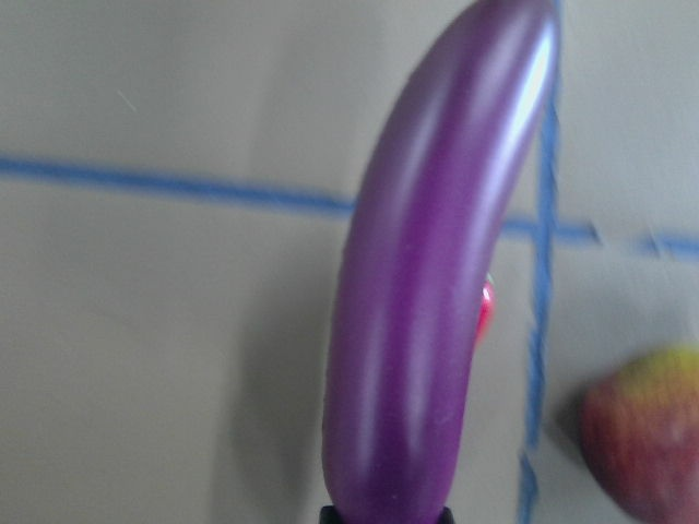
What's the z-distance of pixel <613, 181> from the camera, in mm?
301 mm.
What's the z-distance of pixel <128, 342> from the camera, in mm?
275 mm.
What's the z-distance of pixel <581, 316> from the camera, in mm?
292 mm.
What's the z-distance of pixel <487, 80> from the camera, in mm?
129 mm.
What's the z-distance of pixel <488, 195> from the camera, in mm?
132 mm.
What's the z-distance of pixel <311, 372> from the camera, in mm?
280 mm.
